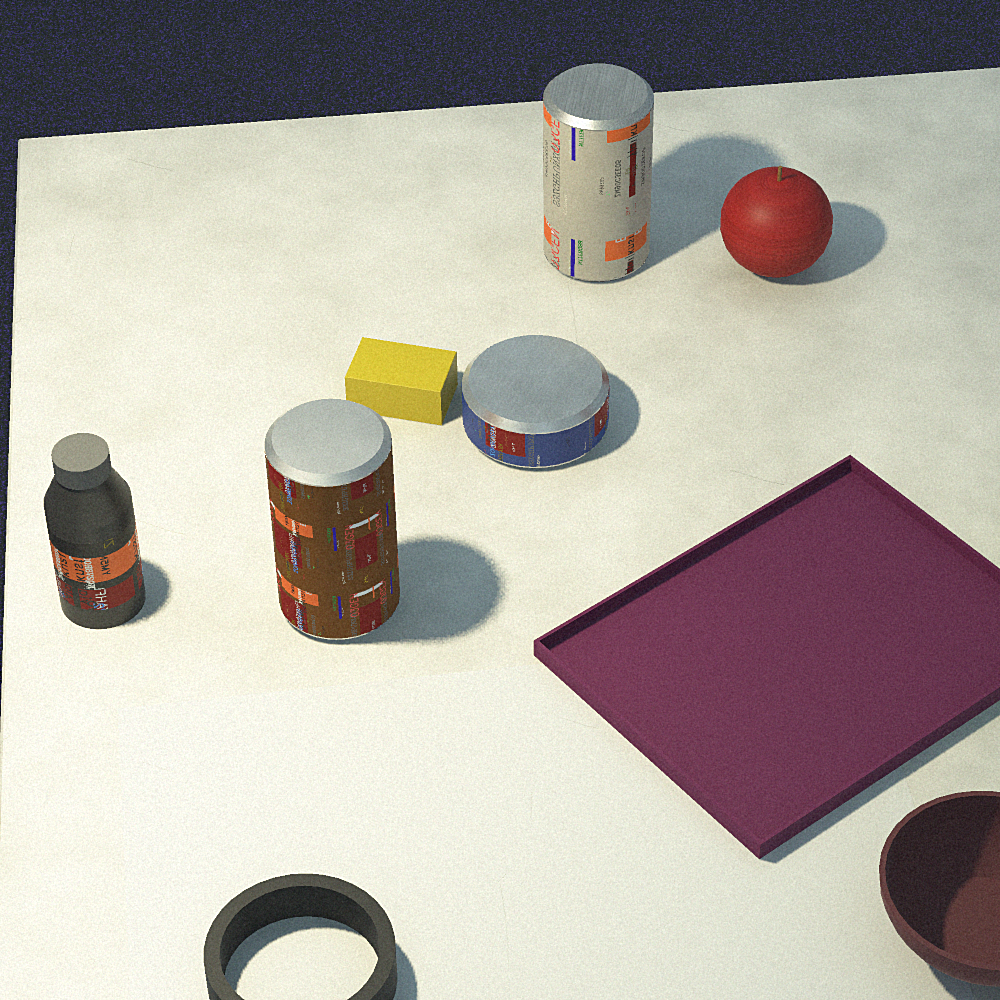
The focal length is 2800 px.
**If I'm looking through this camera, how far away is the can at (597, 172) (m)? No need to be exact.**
1.7 m

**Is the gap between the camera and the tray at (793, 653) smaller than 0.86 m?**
no

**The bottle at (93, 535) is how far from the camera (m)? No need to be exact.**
1.5 m

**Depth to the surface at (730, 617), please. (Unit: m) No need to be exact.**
1.5 m

